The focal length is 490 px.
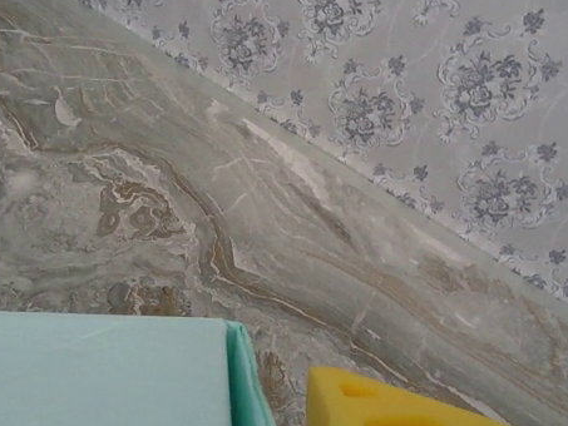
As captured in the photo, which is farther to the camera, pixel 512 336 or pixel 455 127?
pixel 455 127

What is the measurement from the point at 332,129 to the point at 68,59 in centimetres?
21.5

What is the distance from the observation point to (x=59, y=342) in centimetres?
7.7

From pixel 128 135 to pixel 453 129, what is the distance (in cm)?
23.0

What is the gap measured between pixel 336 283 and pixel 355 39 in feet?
0.579

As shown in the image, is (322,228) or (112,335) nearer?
(112,335)

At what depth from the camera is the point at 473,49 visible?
0.324 meters

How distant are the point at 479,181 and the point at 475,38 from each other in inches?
4.11

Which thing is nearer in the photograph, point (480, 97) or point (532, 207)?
point (480, 97)

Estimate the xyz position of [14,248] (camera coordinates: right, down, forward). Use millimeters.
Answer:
(-142, 19, 248)

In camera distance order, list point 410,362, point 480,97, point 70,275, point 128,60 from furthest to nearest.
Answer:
1. point 128,60
2. point 480,97
3. point 410,362
4. point 70,275

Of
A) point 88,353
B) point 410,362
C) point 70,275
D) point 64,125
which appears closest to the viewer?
point 88,353

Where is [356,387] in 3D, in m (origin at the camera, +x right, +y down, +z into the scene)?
(0.012, 0.029, 0.083)

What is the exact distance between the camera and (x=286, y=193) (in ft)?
1.134

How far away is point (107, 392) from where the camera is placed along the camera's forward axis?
67mm

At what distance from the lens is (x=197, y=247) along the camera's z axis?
0.289 m

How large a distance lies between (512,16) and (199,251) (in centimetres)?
23.6

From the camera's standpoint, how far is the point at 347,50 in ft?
1.184

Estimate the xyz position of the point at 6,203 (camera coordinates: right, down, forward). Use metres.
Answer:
(-0.155, -0.005, 0.263)

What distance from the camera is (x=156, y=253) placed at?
0.906ft

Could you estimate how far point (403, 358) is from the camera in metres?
0.287

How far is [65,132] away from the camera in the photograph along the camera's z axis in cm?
31.2

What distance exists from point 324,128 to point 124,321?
0.338m
